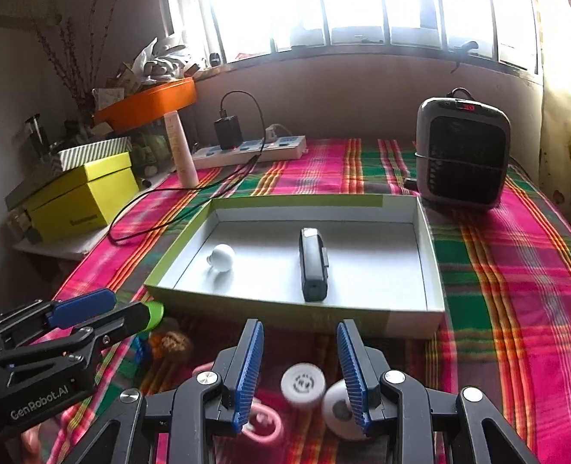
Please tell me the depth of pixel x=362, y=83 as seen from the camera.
About 531 mm.
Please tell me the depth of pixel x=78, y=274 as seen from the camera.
About 316 mm.
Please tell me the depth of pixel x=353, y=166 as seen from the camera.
About 421 mm.
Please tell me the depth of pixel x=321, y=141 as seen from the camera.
About 554 mm.
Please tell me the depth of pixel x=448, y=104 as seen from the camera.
About 226 mm.
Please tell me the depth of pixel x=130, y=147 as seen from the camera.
About 521 mm.
